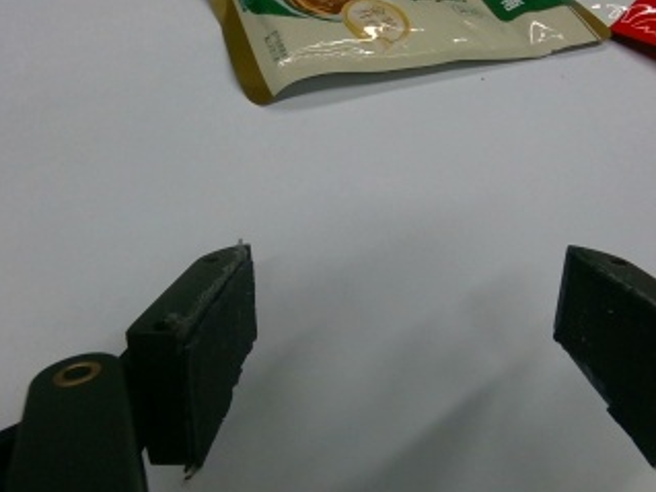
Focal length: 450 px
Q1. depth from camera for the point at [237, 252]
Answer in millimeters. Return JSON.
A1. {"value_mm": 92}

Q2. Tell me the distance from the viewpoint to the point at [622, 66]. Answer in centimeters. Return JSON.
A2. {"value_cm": 19.9}

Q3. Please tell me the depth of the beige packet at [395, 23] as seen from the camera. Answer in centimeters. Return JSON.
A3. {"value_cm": 18.9}

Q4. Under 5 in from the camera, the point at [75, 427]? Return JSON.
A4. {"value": true}

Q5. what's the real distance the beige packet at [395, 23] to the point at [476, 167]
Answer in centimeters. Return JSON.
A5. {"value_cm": 7.8}

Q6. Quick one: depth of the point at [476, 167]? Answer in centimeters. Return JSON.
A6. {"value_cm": 15.9}

